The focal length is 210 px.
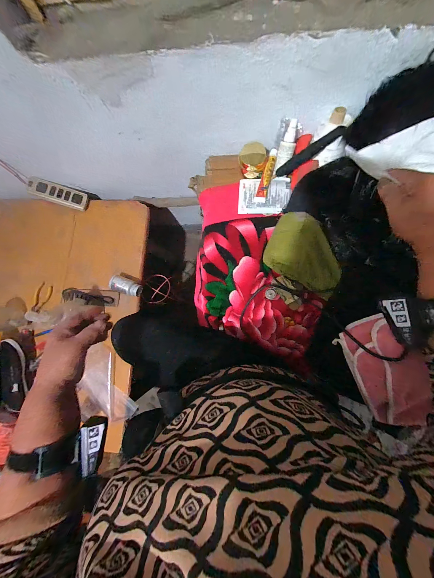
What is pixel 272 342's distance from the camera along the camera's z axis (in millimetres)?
489

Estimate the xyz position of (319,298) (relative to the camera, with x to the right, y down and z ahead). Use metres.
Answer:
(0.218, 0.021, 0.448)

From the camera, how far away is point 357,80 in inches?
15.32

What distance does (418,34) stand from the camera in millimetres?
324

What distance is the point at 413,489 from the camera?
0.141 meters

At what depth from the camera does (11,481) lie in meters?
0.255

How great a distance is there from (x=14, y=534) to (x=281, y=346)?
1.569 feet

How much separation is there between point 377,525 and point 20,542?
368 mm

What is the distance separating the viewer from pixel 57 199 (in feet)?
2.272

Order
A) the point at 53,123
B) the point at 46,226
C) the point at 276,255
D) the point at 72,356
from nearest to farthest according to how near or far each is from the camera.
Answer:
the point at 72,356 → the point at 276,255 → the point at 53,123 → the point at 46,226

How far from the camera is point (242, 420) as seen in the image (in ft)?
0.740

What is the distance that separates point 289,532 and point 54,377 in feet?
1.086

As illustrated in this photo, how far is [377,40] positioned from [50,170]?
927 mm

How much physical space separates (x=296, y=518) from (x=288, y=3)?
0.633 m

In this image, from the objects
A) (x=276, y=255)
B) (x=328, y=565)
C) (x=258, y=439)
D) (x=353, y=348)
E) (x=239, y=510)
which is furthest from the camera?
(x=276, y=255)

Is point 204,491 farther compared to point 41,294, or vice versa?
point 41,294

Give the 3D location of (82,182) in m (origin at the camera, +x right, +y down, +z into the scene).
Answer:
(-0.513, -0.404, 0.797)

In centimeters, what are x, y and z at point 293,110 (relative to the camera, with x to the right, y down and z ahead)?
(16.4, -38.5, 45.2)

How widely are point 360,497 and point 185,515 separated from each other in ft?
0.438

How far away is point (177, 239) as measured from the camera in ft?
3.468

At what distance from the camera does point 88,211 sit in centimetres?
73.4

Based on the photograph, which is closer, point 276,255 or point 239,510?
point 239,510

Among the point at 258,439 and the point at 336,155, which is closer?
the point at 258,439
